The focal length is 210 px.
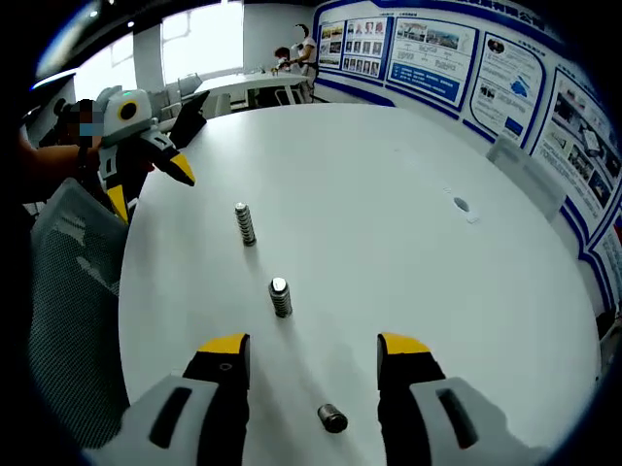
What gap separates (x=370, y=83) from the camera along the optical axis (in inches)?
88.11

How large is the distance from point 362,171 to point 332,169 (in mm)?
58

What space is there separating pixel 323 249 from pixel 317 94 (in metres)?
4.47

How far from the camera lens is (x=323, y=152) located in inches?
15.73

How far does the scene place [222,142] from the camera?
0.43 metres

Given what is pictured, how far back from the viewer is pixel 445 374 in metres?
0.15

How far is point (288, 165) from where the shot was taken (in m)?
0.36

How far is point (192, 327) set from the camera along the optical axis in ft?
0.55

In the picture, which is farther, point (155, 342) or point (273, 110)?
point (273, 110)

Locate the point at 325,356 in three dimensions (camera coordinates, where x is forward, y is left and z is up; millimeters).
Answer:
(165, -9, -106)

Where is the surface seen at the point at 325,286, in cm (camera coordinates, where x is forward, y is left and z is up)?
(21.1, -1.1, -4.9)

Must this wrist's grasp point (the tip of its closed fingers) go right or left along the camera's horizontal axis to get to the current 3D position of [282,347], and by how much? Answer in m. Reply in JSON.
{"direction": "left", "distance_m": 0.033}

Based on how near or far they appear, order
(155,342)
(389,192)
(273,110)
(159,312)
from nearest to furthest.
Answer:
1. (155,342)
2. (159,312)
3. (389,192)
4. (273,110)

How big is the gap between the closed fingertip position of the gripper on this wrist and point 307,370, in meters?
0.06

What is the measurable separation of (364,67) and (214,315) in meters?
3.38

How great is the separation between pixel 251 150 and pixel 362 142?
268 millimetres

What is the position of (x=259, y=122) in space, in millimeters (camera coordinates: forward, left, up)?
(521, 164, 347)

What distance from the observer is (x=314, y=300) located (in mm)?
200

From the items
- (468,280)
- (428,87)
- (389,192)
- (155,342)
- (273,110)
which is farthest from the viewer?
(428,87)

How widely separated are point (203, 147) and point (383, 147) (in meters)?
0.45

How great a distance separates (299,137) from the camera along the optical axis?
45.0cm

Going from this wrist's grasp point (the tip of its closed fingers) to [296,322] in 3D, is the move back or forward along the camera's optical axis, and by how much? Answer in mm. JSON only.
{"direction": "forward", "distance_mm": 59}

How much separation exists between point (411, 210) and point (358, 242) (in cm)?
12.4

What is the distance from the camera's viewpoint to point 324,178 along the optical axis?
33.8 cm

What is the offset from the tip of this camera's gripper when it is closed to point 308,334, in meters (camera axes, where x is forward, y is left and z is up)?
(0.052, 0.010, -0.026)

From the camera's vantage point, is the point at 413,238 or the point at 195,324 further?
the point at 413,238

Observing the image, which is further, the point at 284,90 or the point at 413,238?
the point at 284,90
